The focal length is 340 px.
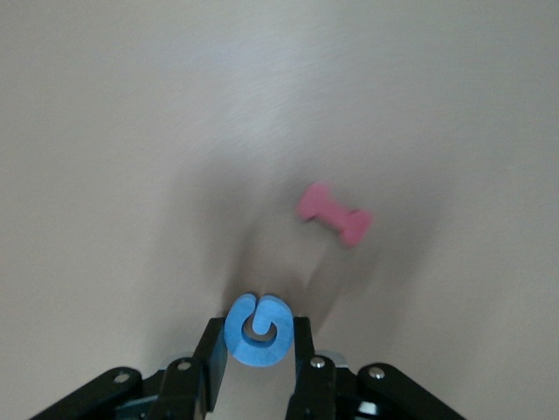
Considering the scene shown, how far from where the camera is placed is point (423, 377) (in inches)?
6.30

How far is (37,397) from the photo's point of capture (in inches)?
6.45

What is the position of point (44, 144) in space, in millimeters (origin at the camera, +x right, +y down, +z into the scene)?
(-108, -30, 152)

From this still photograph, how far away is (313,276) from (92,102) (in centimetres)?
12.7

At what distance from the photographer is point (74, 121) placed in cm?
15.1

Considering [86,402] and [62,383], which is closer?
[86,402]

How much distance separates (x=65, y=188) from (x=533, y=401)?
0.793 ft

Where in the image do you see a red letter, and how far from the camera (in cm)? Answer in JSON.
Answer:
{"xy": [335, 214], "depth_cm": 15.1}

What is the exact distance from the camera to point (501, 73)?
14.7 centimetres

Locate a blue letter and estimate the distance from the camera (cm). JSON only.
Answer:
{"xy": [258, 331], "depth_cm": 14.6}

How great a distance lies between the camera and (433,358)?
0.159 meters

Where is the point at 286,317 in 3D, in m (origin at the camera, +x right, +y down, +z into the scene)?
(0.002, 0.046, 0.147)

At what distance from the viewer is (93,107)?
151 millimetres

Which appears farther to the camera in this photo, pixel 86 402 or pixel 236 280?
pixel 236 280

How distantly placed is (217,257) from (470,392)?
0.136 m

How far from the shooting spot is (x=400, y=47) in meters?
0.146

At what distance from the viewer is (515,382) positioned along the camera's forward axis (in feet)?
0.523

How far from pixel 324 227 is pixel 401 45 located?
3.40 inches

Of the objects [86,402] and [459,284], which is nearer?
[86,402]
